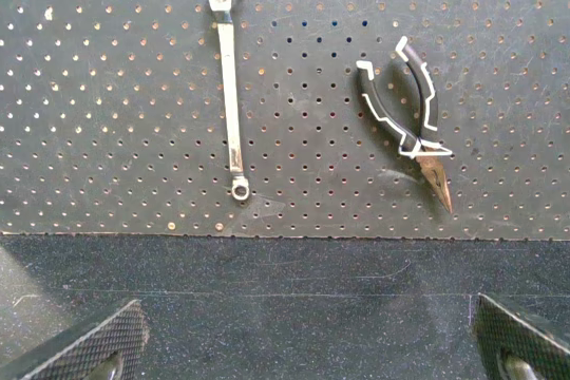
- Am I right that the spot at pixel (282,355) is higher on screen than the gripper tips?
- no
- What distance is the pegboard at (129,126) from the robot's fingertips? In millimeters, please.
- 303 mm
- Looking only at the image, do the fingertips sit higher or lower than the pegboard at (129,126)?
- lower
